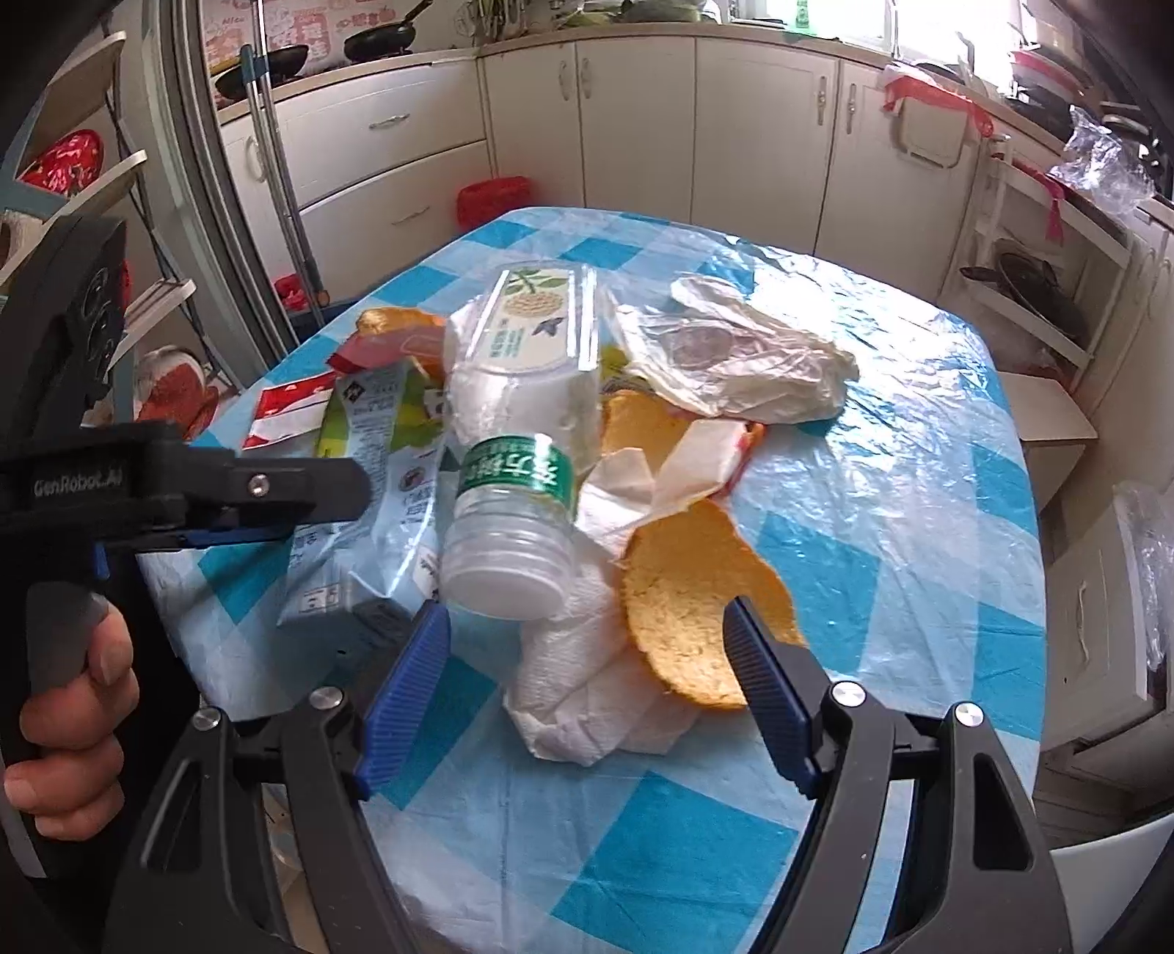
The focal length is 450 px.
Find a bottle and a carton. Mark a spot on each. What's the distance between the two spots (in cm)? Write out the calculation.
Bottle: at (521, 456), depth ~ 13.6 cm
Carton: at (394, 520), depth ~ 13.2 cm
Offset across the image ~ 4.5 cm
Depth offset = 13.6 - 13.2 = 0.4 cm
Total distance = sqrt(offset across the image**2 + depth offset**2) = sqrt(4.5**2 + 0.4**2) = 4.5 cm
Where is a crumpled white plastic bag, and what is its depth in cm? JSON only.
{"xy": [742, 360], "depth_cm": 20.0}
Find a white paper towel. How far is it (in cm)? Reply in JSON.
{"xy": [579, 690], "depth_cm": 12.6}
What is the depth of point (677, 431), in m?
0.18
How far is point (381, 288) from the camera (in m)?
0.32
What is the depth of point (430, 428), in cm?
16.5
